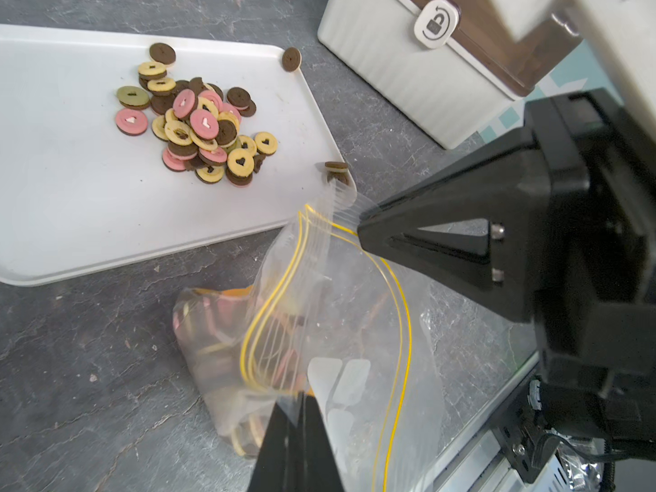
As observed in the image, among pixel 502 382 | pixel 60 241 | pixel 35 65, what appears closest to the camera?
pixel 60 241

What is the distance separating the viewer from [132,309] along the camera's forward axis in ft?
0.815

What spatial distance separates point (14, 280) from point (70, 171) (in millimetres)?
108

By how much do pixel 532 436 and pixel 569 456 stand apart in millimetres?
61

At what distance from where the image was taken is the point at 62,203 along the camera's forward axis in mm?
249

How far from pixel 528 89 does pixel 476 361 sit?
14.06 inches

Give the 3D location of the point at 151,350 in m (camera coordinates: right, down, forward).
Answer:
(-0.153, 0.084, 0.244)

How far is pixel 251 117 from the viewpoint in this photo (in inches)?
15.43

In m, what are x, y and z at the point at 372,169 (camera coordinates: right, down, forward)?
(0.064, -0.107, 0.466)

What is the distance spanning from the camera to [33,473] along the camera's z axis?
0.185m

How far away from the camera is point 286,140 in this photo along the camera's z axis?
1.327 feet

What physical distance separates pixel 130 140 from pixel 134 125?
0.052 feet

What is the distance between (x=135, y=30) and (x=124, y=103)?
0.137 meters

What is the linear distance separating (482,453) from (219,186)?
1.340 ft

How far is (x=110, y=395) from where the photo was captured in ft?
0.723

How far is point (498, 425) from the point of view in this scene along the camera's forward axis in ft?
1.249

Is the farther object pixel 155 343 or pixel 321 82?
pixel 321 82

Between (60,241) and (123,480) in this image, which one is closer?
(123,480)

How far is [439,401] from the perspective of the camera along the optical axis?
0.359 m

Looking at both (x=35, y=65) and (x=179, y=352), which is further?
(x=35, y=65)

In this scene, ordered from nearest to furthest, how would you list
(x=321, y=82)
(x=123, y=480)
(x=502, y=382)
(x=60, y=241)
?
(x=123, y=480), (x=60, y=241), (x=502, y=382), (x=321, y=82)

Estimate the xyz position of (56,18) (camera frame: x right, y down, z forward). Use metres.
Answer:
(-0.318, -0.250, 0.317)

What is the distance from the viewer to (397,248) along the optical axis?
156mm
